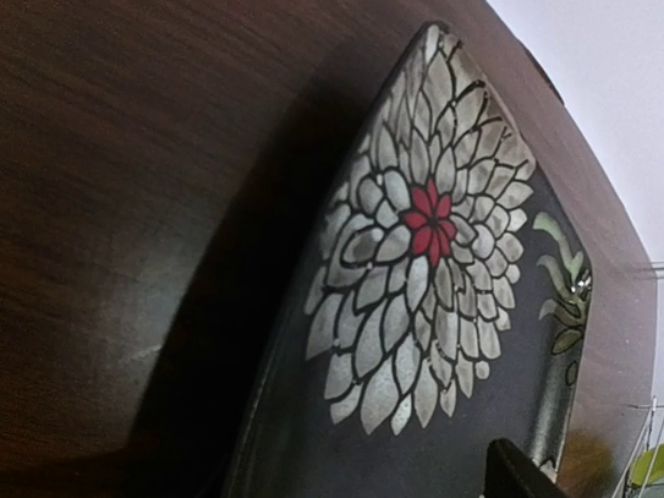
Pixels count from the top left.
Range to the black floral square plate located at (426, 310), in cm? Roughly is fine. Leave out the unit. 12
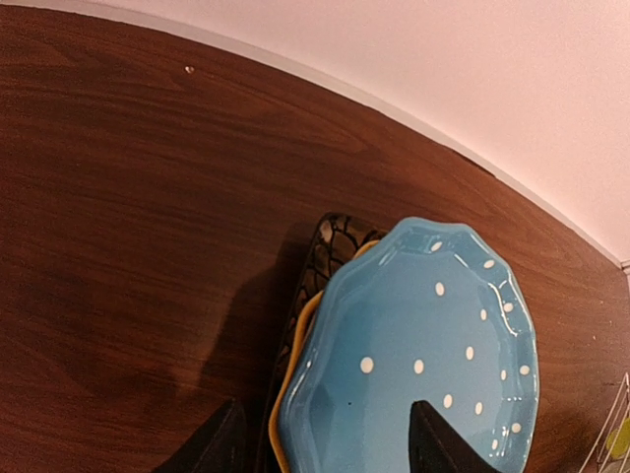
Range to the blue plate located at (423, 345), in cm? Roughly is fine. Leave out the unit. 16
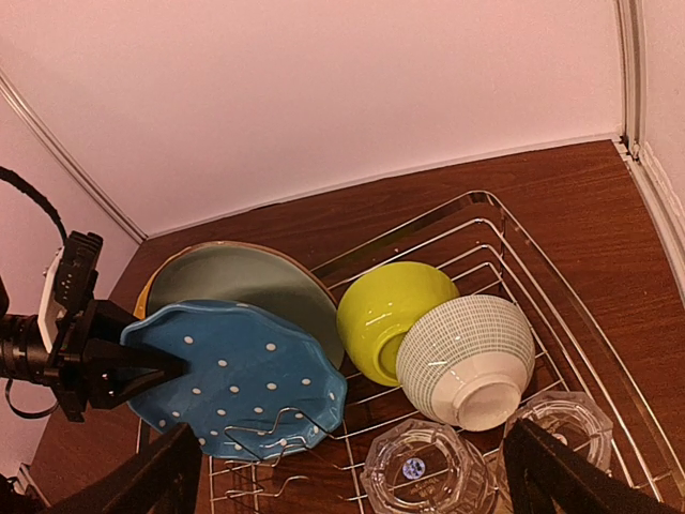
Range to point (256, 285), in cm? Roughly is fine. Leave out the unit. 31
